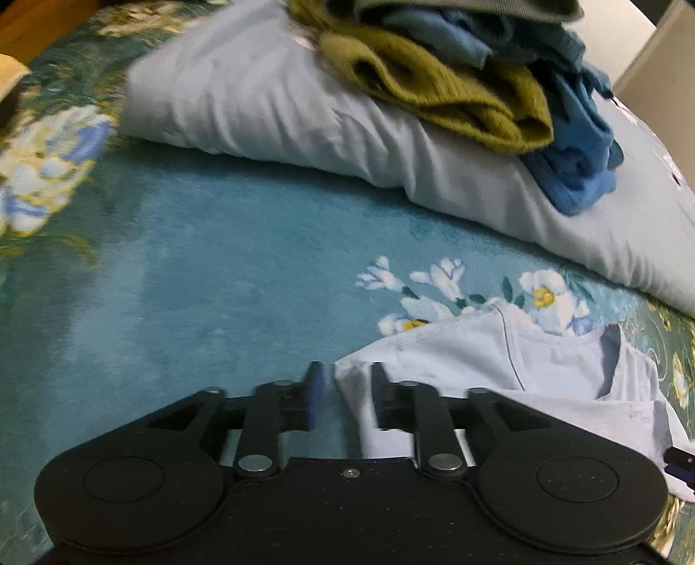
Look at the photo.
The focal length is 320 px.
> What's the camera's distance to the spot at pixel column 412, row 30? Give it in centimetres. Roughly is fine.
20 cm.
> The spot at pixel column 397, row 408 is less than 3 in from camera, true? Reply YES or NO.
NO
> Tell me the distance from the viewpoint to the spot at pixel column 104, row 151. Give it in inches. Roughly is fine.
Approximately 9 in.
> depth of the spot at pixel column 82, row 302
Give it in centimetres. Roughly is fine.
The camera is 17 cm from the spot at pixel column 82, row 302.
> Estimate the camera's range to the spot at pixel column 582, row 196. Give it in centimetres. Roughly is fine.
About 23 cm.
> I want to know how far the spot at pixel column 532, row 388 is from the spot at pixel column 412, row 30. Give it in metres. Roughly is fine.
Roughly 0.30 m.
